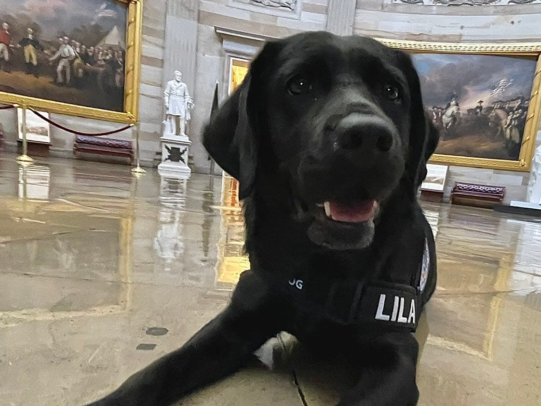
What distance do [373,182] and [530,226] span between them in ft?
26.7

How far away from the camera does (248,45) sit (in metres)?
14.9

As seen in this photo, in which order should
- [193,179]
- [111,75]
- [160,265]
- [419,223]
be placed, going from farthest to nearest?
[111,75]
[193,179]
[160,265]
[419,223]

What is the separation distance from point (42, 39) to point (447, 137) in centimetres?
1115

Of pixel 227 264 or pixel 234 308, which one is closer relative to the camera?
pixel 234 308

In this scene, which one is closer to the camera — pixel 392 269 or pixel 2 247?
pixel 392 269

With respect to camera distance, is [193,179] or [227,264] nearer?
[227,264]

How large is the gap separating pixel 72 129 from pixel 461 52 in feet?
36.3

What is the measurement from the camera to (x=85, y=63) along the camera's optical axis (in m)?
13.5

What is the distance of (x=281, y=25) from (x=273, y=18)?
289mm

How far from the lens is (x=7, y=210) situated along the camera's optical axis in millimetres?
3618

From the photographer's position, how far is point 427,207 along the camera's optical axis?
11.2 m

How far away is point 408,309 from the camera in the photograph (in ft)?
4.03

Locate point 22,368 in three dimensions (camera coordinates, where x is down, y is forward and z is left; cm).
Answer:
(41, 118, 59)

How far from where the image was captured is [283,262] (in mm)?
1358

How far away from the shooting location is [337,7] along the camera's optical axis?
15071mm

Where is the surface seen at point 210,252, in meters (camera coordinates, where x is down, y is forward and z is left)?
(0.31, 2.82, 0.34)

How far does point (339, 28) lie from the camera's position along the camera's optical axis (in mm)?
15111

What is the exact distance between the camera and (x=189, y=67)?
1437 cm

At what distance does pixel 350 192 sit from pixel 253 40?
14.5 m

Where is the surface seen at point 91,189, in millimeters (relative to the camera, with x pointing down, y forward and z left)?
(-110, 6076, 2112)

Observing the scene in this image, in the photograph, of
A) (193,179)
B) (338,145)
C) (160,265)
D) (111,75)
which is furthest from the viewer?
(111,75)

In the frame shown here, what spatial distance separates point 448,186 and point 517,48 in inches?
165
